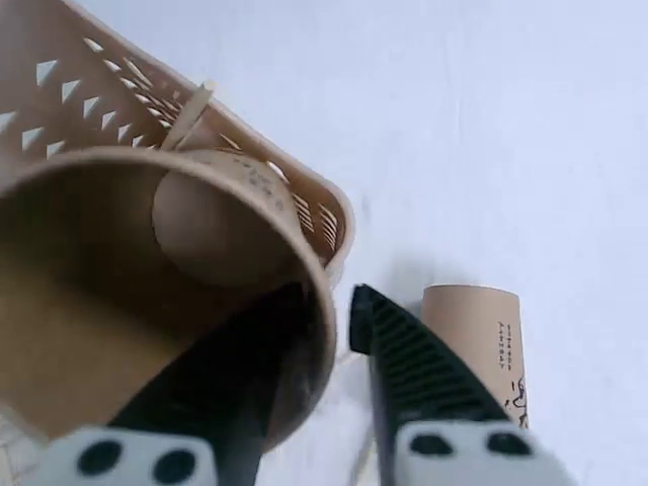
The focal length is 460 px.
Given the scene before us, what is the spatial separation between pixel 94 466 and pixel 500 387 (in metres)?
0.203

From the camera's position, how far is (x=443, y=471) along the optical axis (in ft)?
0.237

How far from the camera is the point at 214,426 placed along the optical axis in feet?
0.273

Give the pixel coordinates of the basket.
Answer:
[61, 82]

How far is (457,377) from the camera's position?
97mm

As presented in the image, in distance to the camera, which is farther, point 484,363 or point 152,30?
point 152,30

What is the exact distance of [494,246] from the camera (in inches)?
11.87

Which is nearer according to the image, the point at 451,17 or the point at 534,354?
the point at 534,354

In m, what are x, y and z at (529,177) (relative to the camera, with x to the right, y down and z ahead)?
(0.131, -0.044, 0.308)

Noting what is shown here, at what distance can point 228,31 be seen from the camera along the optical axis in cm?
33.5

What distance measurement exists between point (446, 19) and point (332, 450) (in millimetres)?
304

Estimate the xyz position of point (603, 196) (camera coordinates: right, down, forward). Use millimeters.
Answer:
(179, -31, 304)

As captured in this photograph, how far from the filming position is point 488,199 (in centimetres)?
30.7

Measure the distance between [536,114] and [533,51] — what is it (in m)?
0.048

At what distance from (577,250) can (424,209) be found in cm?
10.2

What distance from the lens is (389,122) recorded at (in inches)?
12.55

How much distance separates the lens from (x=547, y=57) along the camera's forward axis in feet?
1.056

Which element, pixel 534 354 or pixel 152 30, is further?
pixel 152 30
